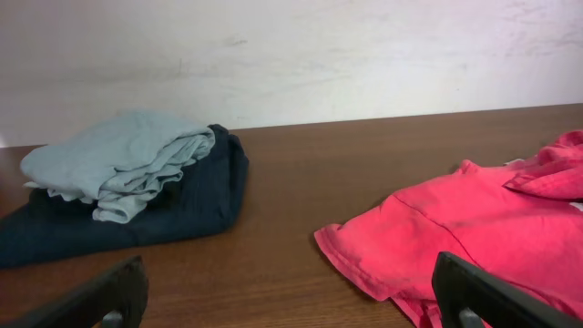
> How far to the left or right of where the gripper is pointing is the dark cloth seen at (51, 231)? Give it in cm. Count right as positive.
-25.6
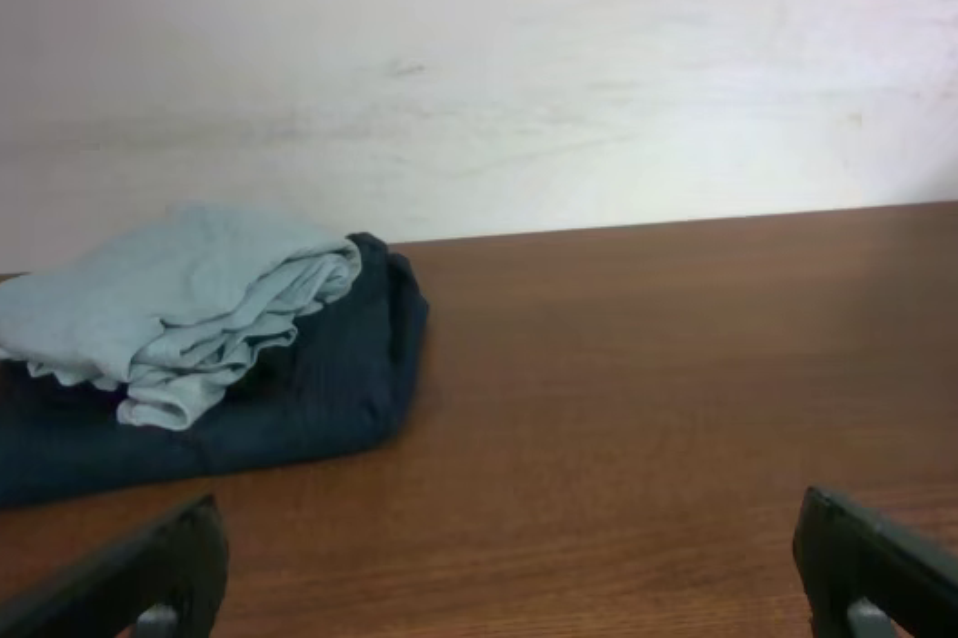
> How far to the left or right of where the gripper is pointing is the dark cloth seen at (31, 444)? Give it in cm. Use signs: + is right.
-25.9
